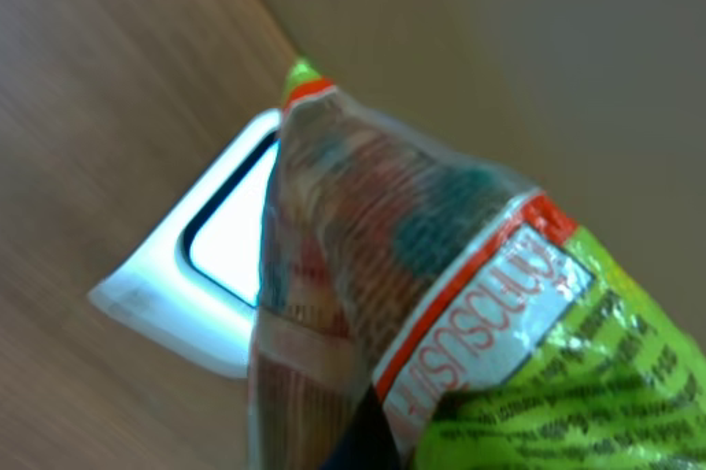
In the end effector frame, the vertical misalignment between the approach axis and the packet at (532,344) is 3 centimetres up.
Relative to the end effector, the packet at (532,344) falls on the right.
